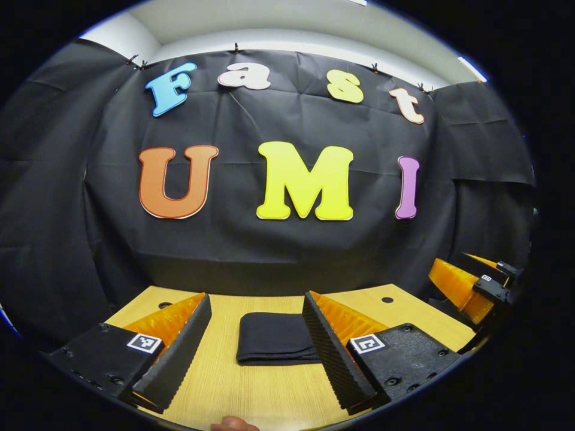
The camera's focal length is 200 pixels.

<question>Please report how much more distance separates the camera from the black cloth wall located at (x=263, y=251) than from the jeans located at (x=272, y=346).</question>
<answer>by 243 millimeters</answer>
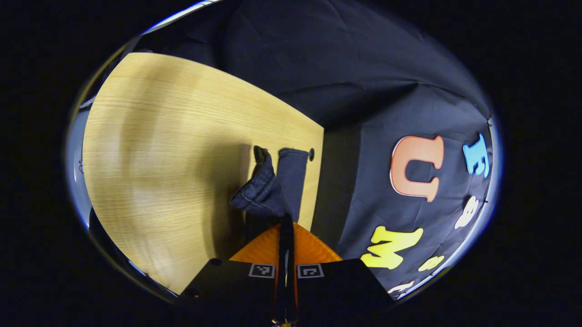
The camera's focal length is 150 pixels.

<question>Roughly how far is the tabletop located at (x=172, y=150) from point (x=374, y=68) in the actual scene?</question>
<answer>It's about 691 millimeters.</answer>
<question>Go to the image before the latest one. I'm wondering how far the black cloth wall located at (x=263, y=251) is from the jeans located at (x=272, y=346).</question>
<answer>Estimated: 341 millimeters.</answer>
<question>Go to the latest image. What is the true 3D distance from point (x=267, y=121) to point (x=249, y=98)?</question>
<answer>roughly 77 millimeters</answer>
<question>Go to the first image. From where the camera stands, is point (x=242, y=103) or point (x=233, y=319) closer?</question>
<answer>Point (x=233, y=319) is closer.</answer>
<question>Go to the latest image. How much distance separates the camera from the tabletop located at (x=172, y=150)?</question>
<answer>Depth: 145 millimeters.</answer>
